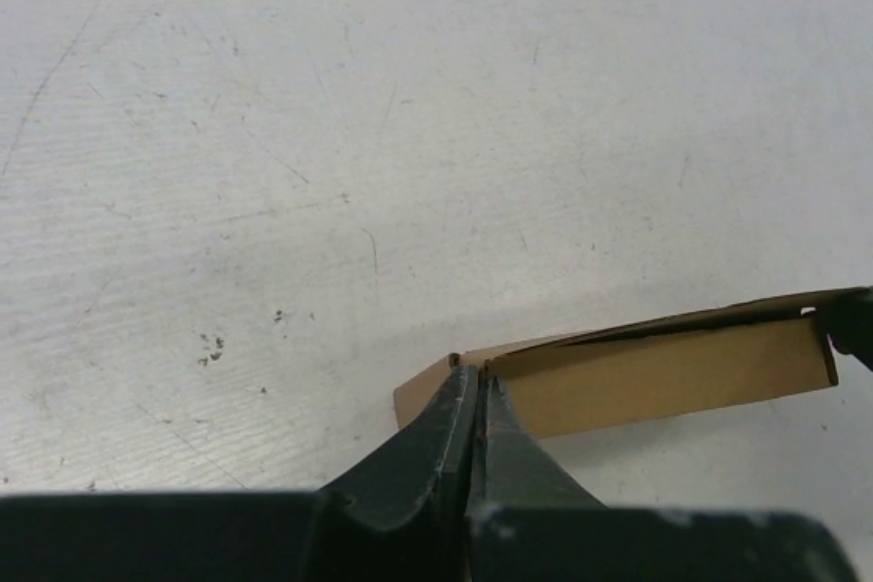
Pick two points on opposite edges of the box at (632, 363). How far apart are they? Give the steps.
Real span ~ 2.8 cm
Endpoints: (626, 326), (642, 418)
Apparent span = sqrt((642 - 626)**2 + (418 - 326)**2) = 93 px
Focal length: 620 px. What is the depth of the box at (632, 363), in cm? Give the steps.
Depth = focal length * real span / apparent span = 620 * 2.8 / 93 = 18.7 cm
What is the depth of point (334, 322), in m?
0.237
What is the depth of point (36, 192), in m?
0.215
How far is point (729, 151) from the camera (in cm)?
34.4
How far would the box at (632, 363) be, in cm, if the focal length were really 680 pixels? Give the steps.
Depth = focal length * real span / apparent span = 680 * 2.8 / 93 = 20.5 cm
